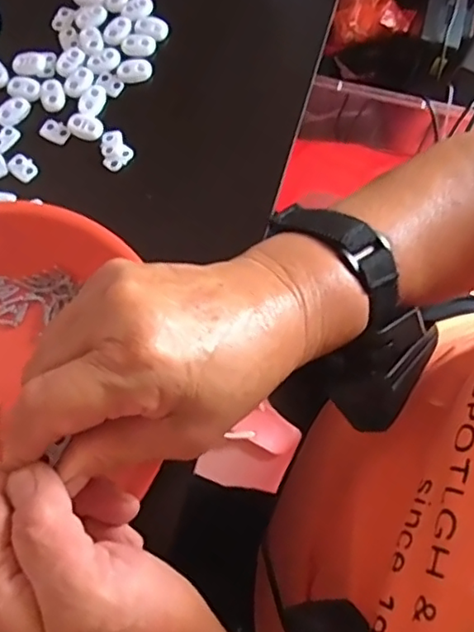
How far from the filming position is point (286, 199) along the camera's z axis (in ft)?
2.232

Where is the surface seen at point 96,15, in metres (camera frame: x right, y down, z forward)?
(-0.096, -0.205, 0.388)

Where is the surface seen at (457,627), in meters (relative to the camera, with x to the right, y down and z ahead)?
(0.075, 0.105, 0.215)

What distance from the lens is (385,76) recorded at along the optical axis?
708 mm

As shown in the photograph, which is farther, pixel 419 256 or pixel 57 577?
pixel 419 256

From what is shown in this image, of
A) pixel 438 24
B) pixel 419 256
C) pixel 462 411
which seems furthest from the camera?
pixel 438 24

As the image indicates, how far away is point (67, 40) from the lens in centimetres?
38.5

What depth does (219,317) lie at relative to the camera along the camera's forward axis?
22.5 centimetres

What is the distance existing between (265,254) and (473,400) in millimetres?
107

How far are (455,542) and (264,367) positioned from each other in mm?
94

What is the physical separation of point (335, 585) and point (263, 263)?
0.155m

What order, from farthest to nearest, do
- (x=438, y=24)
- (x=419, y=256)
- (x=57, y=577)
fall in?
(x=438, y=24), (x=419, y=256), (x=57, y=577)

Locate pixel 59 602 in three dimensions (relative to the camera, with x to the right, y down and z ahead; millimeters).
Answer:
(-57, 91, 196)

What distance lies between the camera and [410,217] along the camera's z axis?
293 mm

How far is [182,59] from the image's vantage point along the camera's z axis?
393 mm

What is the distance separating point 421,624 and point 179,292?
0.486 ft

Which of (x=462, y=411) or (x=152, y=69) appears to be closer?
(x=462, y=411)

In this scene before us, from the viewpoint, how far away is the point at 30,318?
1.098 ft

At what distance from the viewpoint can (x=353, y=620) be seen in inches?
9.92

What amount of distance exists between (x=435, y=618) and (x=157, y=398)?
0.126 metres

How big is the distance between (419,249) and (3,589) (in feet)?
0.739

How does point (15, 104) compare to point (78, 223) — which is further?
point (15, 104)

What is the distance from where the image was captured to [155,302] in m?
0.211
